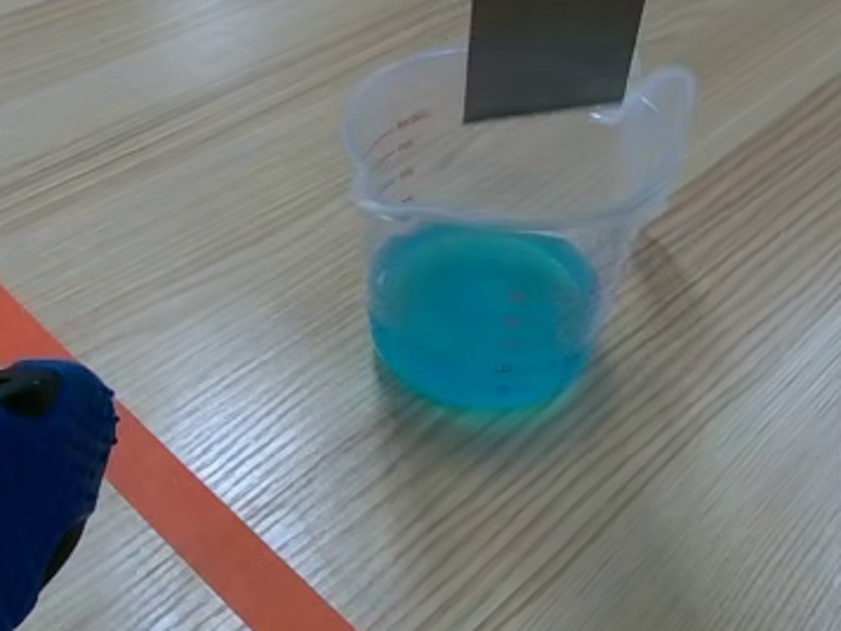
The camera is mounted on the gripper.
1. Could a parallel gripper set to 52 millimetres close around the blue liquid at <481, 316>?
No.
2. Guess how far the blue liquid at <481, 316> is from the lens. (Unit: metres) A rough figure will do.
0.27 metres.
